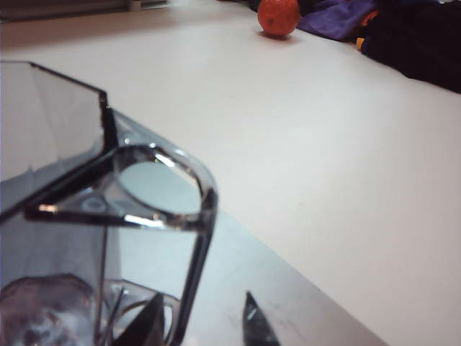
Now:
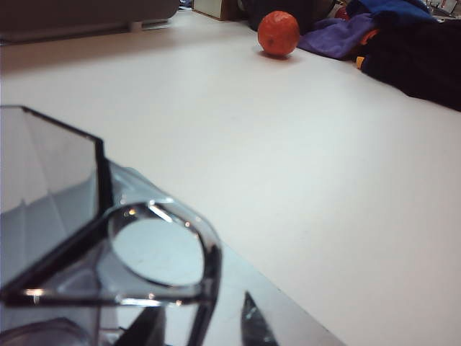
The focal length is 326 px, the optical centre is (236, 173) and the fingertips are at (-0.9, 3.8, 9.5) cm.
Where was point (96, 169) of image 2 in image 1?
[101, 116]
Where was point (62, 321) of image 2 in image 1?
[69, 277]
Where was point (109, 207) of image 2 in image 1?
[114, 147]
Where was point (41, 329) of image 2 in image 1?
[50, 282]
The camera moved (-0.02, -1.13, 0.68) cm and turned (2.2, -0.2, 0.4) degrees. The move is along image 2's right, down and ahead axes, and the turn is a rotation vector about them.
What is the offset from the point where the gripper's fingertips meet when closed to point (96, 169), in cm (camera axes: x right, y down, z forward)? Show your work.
Same point in image 1: (101, 116)
Lens distortion: small
With the camera's turn undone = (101, 116) rotated by (-2.2, 0.2, -0.4) degrees = (103, 130)
Disparity in y = 130 - 169 = -39 px
Pixels from centre = 130 - 173 = -43 px
Depth = (focal length · move down - pixels from centre · move ahead) / disparity = (326 · (-1.13) - (-43) · 0.68) / (-39) = (-368.38 - (-29.24)) / (-39) = -339.14 / (-39) = 8.7 cm
Right of the camera = (x - centre x) · depth / focal length = (96 - 236) · 8.7 / 326 = -3.7 cm
Down from the camera = (y - centre y) · depth / focal length = (169 - 173) · 8.7 / 326 = -0.1 cm
Offset = (right, down, depth) - fingertips = (-3.7, -0.1, 8.7) - (-0.9, 3.8, 9.5) = (-2.8, -3.9, -0.8) cm
Is that point where the fingertips would close? no
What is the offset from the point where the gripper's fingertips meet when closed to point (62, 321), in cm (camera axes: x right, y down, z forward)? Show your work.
Same point in image 1: (69, 277)
Lens distortion: small
With the camera's turn undone = (69, 277) rotated by (-2.2, 0.2, -0.4) degrees = (69, 292)
Disparity in y = 292 - 321 = -29 px
Pixels from centre = 292 - 173 = 119 px
Depth = (focal length · move down - pixels from centre · move ahead) / disparity = (326 · (-1.13) - 119 · 0.68) / (-29) = (-368.38 - 80.92) / (-29) = -449.3 / (-29) = 15.5 cm
Right of the camera = (x - centre x) · depth / focal length = (62 - 236) · 15.5 / 326 = -8.3 cm
Down from the camera = (y - centre y) · depth / focal length = (321 - 173) · 15.5 / 326 = 7.0 cm
Offset = (right, down, depth) - fingertips = (-8.3, 7.0, 15.5) - (-0.9, 3.8, 9.5) = (-7.4, 3.2, 6.0) cm
Is that point where the fingertips would close? no
